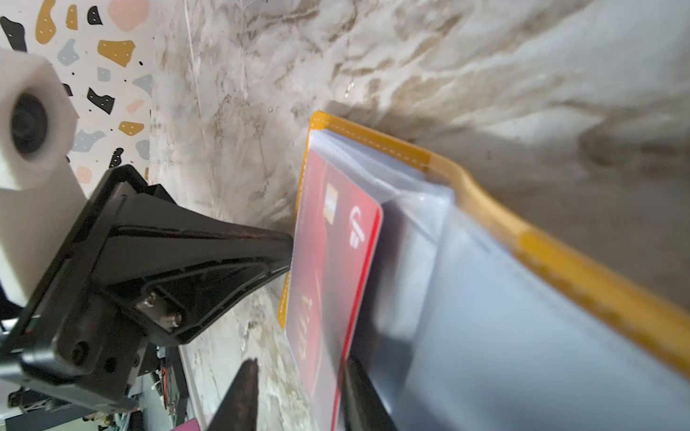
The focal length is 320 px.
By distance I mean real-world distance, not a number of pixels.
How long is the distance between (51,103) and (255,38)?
0.12 m

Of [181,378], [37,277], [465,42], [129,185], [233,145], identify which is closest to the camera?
[465,42]

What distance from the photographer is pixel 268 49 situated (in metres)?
0.17

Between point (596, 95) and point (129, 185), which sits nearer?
point (596, 95)

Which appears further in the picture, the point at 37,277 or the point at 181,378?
the point at 181,378

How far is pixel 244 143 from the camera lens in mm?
195

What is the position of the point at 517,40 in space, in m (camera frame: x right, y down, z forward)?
(0.039, -0.038, 0.077)

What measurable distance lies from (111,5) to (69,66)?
4.45 inches

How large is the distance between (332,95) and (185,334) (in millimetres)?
129

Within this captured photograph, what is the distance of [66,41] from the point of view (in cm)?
41.6

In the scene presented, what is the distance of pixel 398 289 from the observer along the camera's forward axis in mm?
85

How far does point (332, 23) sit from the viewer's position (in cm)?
12.4

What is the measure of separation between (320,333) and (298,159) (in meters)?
0.08

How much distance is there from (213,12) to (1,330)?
0.756 feet

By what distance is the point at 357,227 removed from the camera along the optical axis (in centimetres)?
8.6

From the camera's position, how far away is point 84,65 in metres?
0.44

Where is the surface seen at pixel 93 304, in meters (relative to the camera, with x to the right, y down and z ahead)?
(-0.098, 0.032, 0.112)

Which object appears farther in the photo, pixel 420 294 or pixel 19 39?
pixel 19 39

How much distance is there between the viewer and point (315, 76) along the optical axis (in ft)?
0.44

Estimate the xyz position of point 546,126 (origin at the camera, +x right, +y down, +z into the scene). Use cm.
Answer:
(4.3, -1.8, 7.5)

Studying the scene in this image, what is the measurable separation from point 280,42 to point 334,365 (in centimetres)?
14.1

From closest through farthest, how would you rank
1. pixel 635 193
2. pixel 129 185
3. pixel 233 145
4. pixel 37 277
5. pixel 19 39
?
pixel 635 193 → pixel 37 277 → pixel 129 185 → pixel 233 145 → pixel 19 39

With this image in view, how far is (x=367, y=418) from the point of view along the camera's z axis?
0.07m
